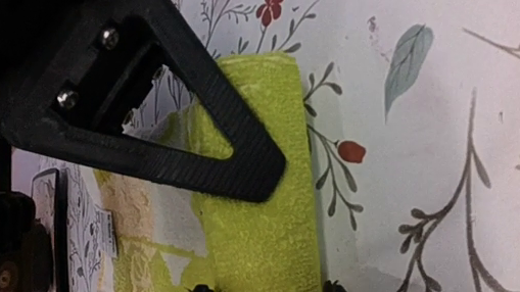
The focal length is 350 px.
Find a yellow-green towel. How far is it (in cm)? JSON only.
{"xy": [263, 246], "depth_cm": 9.4}
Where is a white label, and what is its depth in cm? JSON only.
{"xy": [105, 221], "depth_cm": 21.3}
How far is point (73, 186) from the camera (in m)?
0.343
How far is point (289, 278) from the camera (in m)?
0.094
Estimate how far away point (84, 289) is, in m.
0.288
